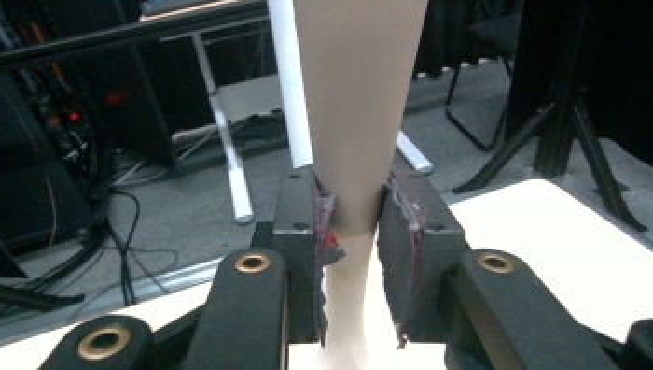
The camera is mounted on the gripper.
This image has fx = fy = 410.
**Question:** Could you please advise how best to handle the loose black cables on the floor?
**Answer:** Coil them neatly, without sharp bends

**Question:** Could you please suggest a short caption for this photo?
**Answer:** Robot gripper around a tall beige object

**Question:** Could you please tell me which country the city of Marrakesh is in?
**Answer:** Marrakesh is in Morocco.

**Question:** Is the spot at pixel (648, 169) in excess of 80 centimetres from the lens? Return a boolean.
**Answer:** true

**Question:** What's the z-distance of the post at pixel (362, 83) from the camera? Round it.
**Answer:** About 8 centimetres from the camera.

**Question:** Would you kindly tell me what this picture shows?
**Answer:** A black two-jawed gripper with worn pads is positioned around a tall, flat-sided beige object above a white surface, with table legs, cables and a chair on a grey floor in the background.

